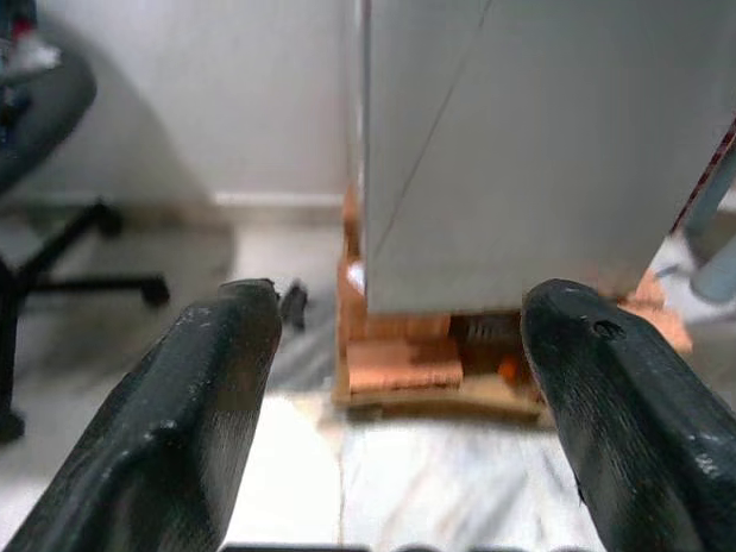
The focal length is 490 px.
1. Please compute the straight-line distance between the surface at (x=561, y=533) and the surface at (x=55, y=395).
36.9 inches
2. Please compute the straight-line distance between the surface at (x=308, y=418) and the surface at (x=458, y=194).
20.4 inches
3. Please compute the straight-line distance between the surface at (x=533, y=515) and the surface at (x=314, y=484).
14.4 inches
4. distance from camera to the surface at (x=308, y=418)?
35.6 inches
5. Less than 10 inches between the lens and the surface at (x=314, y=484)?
no
